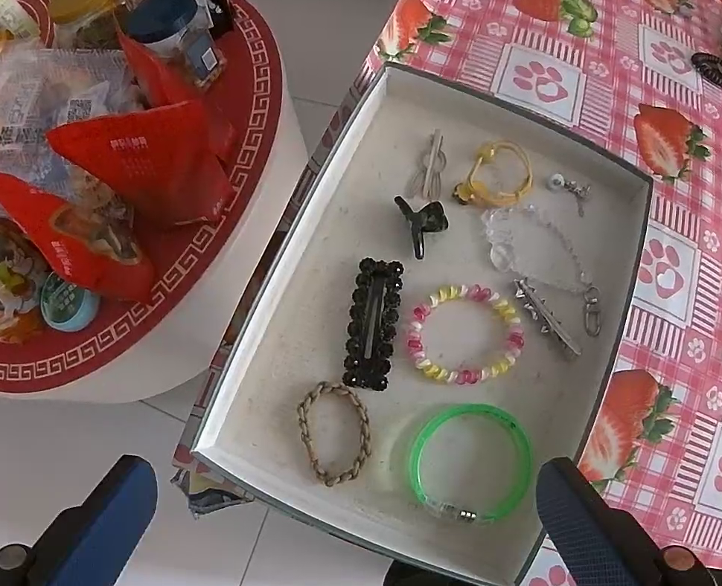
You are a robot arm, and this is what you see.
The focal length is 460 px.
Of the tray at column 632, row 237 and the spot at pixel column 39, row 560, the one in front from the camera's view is the spot at pixel column 39, row 560.
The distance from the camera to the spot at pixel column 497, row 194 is 29.6 cm.
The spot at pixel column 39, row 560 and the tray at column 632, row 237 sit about 33.9 cm from each other.
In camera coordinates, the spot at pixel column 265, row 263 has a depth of 26.2 cm.
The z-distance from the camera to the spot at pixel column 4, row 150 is 43.2 cm.
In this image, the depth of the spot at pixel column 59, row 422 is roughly 81.4 cm.
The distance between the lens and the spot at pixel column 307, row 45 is 99.7 cm.
